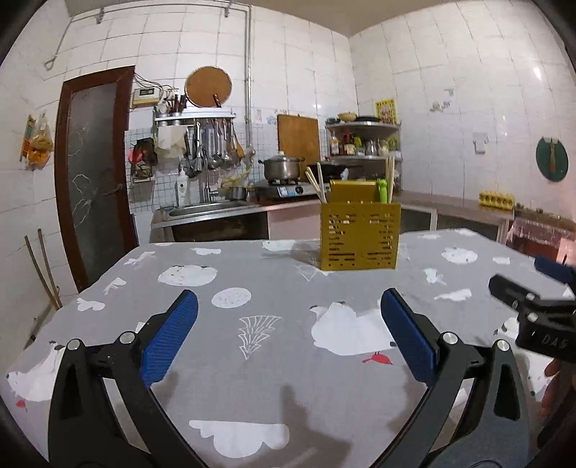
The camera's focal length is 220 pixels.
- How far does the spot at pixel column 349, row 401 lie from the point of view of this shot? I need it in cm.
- Its depth is about 14.3cm.
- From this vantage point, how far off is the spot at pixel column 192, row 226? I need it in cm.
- 106.9cm from the camera.
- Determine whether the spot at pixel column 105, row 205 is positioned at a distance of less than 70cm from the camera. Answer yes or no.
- no
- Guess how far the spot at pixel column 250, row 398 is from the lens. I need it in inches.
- Estimated at 6.0in.
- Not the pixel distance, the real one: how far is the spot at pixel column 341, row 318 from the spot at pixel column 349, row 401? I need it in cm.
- Around 12.9cm.
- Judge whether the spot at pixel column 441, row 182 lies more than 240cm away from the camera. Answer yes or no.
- no
